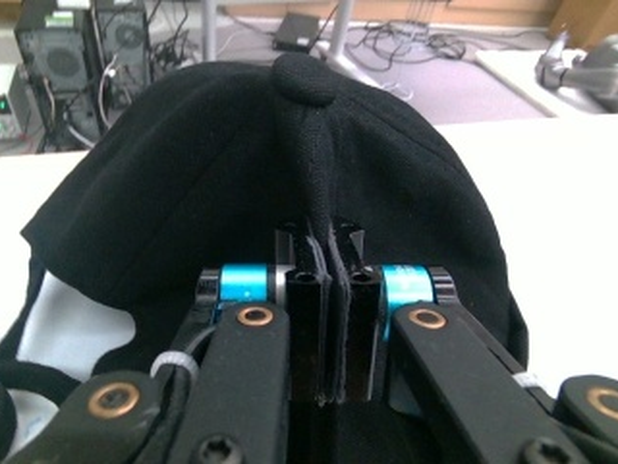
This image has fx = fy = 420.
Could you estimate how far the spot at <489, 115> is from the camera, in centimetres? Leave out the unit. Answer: 177.6
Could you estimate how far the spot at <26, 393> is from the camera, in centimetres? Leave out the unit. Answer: 15.5
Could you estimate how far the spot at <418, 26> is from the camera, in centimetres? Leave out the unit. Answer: 244.7
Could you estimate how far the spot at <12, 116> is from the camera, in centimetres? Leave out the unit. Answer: 119.3
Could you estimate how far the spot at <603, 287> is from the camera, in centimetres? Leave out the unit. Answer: 25.2
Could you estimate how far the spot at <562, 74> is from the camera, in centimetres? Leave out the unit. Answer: 196.8
